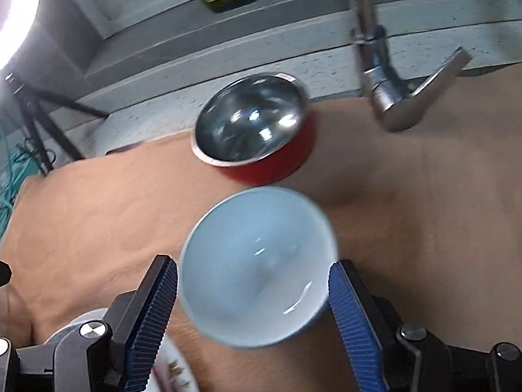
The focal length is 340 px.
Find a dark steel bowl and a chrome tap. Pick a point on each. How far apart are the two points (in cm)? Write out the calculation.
Dark steel bowl: at (255, 130), depth ≈ 33.4 cm
Chrome tap: at (400, 105), depth ≈ 26.6 cm
Difference in the image plane ≈ 12.3 cm
Depth difference = 33.4 - 26.6 = 6.8 cm
Distance = √(difference in the image plane² + depth difference²) = √(12.3² + 6.8²) = 14.1 cm
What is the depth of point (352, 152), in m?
0.300
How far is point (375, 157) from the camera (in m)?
0.288
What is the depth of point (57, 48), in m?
0.470
